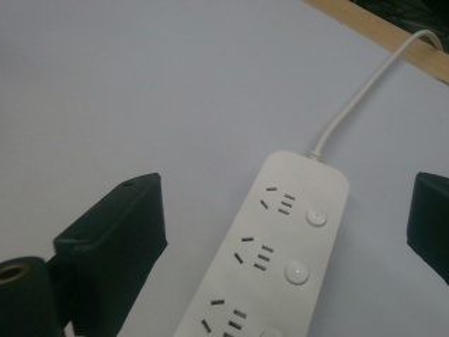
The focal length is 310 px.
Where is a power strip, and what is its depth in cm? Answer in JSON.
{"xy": [254, 298], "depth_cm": 17.7}
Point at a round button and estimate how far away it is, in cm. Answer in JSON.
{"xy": [296, 268], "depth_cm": 18.7}
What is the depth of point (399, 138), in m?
0.302
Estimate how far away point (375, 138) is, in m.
0.299
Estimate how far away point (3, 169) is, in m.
0.246
